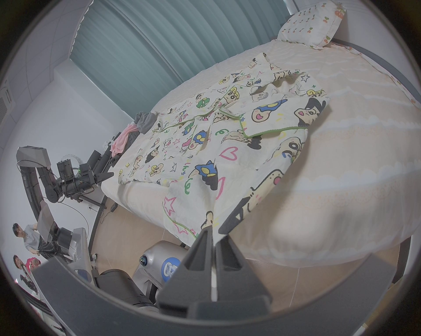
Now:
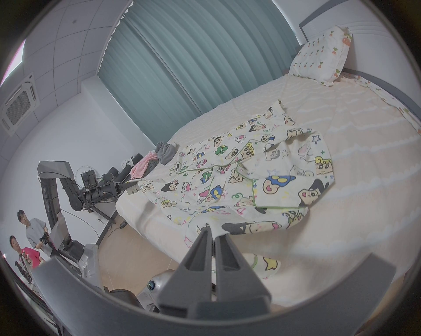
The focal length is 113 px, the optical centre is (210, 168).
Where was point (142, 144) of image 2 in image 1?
[122, 121]
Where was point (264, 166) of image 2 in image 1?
[251, 105]
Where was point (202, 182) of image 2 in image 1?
[184, 134]
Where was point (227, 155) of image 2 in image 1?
[209, 106]
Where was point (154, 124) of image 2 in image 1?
[133, 99]
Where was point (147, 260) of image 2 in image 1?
[141, 238]
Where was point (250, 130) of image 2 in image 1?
[234, 81]
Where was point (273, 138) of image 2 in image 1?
[259, 81]
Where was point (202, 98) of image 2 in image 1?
[183, 66]
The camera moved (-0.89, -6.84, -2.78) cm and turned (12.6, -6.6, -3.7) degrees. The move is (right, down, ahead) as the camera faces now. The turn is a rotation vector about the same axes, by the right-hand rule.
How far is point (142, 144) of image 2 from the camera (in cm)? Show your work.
Match in image 1: (122, 121)
Lens distortion: too large to triangulate
Depth by eye ≈ 249.7 cm
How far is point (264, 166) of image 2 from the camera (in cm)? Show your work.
Match in image 1: (251, 105)
Lens distortion: too large to triangulate
Depth by eye ≈ 24.4 cm
